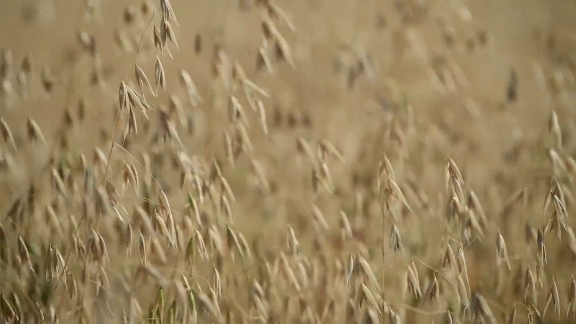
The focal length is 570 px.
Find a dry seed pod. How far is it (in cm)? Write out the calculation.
Position in the image: (501, 250)
Opposite edges: (498, 229), (508, 269)
Span in pixels = √((508 - 498)² + (269 - 229)²) = 41 px
True span ≈ 2.4 cm
Depth = focal length × true span / span in pixels = 570 × 2.4 / 41 = 33.4 cm
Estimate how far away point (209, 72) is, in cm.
33.1
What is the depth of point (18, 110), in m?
0.333
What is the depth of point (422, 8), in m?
0.329
